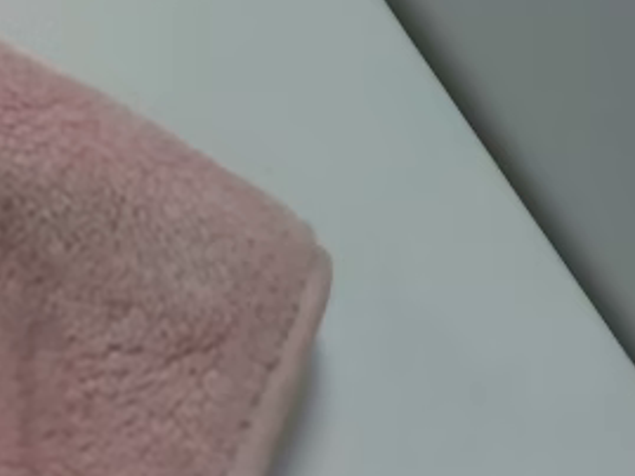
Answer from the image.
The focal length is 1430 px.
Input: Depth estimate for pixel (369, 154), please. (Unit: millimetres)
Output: 299 mm
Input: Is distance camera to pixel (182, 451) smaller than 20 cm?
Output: no
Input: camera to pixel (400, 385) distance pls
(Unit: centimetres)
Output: 29.0 cm
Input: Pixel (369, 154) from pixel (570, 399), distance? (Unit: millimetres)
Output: 67 mm
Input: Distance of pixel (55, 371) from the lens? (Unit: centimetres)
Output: 23.6 cm
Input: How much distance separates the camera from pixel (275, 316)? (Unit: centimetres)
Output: 24.5 cm
